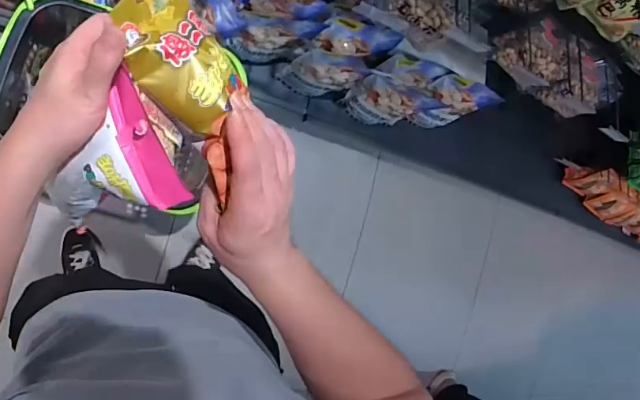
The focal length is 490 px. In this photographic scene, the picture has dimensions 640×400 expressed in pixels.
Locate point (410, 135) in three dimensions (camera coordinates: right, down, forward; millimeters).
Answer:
(298, -198, 1560)

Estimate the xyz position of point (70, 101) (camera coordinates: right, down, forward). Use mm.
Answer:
(-173, -68, 303)

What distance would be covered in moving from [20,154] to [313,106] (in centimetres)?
113.3

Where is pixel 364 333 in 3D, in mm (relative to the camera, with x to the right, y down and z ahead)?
(44, 116, 419)

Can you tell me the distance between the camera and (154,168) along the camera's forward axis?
34.3cm

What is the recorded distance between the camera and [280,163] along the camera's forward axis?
1.303 feet

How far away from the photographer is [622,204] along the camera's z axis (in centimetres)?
165.7

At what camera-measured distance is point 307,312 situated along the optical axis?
40.6cm

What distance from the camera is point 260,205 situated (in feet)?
1.235

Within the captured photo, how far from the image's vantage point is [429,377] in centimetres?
176.2

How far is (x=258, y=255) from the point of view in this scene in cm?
39.7

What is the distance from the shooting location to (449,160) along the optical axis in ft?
5.472

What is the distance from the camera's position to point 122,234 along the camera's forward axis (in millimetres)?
1222
